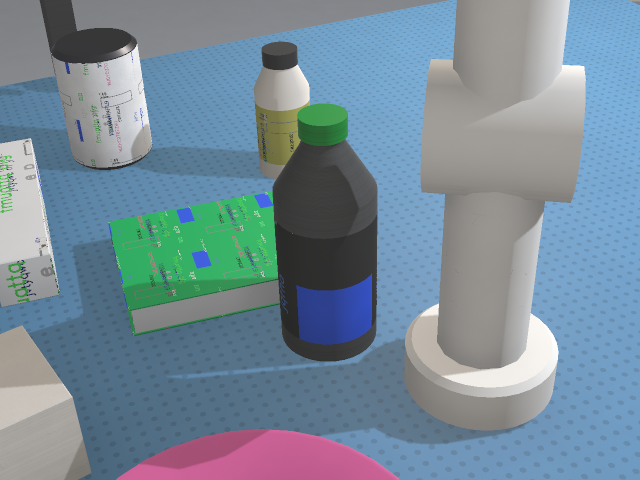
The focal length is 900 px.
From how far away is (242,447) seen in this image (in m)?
0.514

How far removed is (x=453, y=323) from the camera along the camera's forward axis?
0.529 metres

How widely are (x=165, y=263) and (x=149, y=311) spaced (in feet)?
0.160

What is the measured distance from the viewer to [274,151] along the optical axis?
78.2 centimetres

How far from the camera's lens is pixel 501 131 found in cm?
44.2

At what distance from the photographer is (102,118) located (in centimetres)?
78.8

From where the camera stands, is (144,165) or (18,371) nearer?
(18,371)

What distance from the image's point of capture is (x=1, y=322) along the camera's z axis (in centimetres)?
64.2

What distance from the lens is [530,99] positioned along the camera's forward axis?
442 mm

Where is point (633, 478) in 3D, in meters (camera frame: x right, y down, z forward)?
(0.177, 0.135, 0.508)

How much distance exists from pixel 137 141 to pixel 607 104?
46.4 centimetres

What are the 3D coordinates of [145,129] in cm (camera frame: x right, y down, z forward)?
(-16.0, -10.1, 82.5)

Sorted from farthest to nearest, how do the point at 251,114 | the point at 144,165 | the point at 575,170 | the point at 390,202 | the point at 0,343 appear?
the point at 251,114, the point at 144,165, the point at 390,202, the point at 0,343, the point at 575,170

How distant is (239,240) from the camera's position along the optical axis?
678 millimetres

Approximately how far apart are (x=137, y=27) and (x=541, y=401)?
8.493ft

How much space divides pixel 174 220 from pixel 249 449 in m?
0.244
